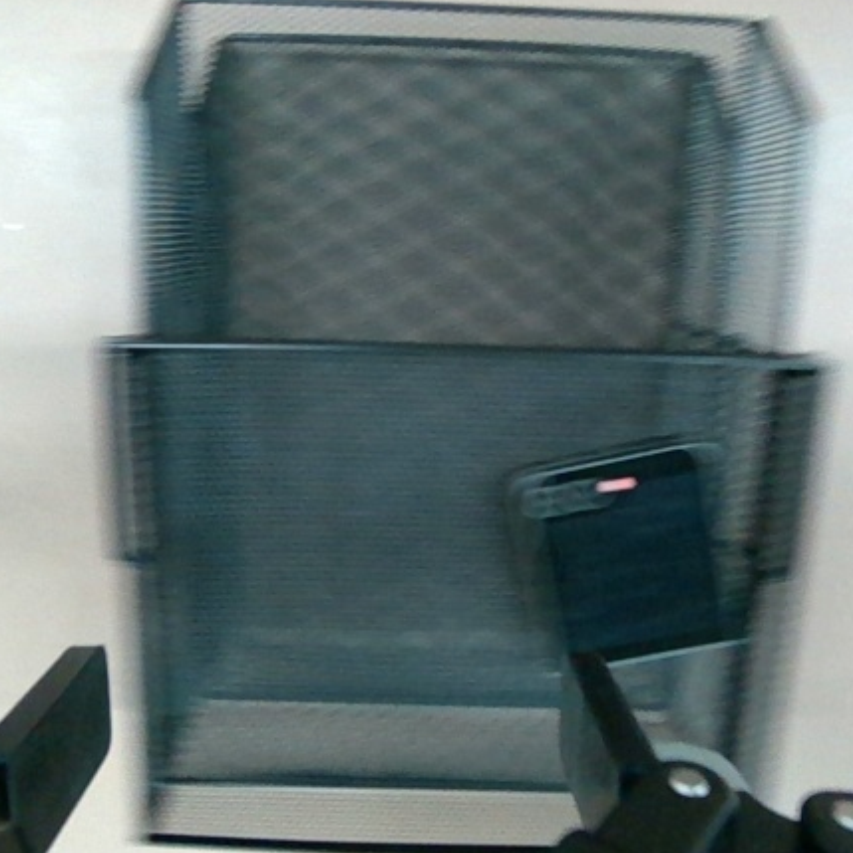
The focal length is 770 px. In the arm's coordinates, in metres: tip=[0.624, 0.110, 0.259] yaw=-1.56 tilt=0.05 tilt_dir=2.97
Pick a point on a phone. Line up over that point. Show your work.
Phone: pixel (615, 525)
Going straight down, the gripper lands at: (371, 425)
Offset right in the picture ≈ 0.095 m
Offset up in the picture ≈ -0.014 m
Picture right, in the arm's axes = (cos(yaw), sin(yaw)) = (cos(-1.56), sin(-1.56)) = (0.011, -1.000)
Picture up, in the arm's axes = (-sin(yaw), cos(yaw)) = (1.000, 0.011)
Move = offset right × picture right + offset up × picture up = 0.095 × (0.011, -1.000) + (-0.014) × (1.000, 0.011) = (-0.013, -0.095) m
Goal = tip + move = (0.624, 0.110) + (-0.013, -0.095) = (0.611, 0.015) m
Distance to move = √((-0.013)² + (-0.095)²) = 0.096 m
Lined up before the move (within 0.02 m)? 0.096 ≥ 0.02, so no
